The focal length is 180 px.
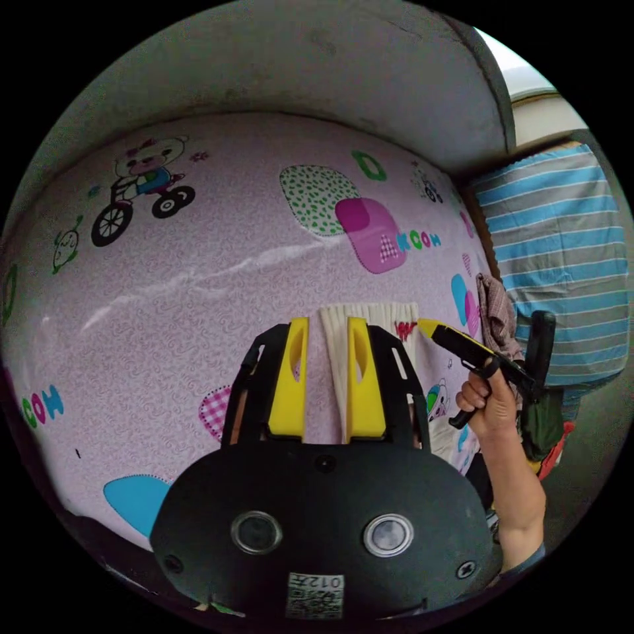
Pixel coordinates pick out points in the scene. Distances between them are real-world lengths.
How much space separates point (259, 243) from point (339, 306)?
0.357 feet

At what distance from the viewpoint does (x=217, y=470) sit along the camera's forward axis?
41 mm

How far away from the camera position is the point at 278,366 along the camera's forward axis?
0.281ft

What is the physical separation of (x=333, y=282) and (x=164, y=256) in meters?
0.17

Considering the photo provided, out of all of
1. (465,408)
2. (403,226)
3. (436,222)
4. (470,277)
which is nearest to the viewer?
(465,408)

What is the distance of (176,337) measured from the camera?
127 mm

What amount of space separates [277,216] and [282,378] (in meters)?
0.18

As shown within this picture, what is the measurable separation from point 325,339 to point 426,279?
0.796 ft

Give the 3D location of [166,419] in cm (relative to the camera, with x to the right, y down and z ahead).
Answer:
(-13.3, 8.4, 11.2)

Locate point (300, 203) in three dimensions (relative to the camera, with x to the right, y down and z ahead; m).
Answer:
(-0.025, -0.144, 0.197)

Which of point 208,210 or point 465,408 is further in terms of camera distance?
point 465,408

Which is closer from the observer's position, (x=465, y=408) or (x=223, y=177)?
(x=223, y=177)

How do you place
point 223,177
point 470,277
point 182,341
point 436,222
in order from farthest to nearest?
point 470,277 → point 436,222 → point 223,177 → point 182,341

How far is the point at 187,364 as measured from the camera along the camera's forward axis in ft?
0.42

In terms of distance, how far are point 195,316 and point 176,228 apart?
9.0 cm

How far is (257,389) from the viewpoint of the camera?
7.5cm

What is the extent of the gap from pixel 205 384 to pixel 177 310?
0.220 ft

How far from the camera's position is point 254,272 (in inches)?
6.51

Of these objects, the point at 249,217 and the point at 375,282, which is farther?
the point at 375,282

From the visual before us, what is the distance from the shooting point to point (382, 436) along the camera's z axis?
0.06 m

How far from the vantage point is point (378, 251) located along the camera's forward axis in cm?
24.7

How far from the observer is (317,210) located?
0.21 m

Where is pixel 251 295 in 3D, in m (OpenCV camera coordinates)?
(-0.063, -0.025, 0.162)
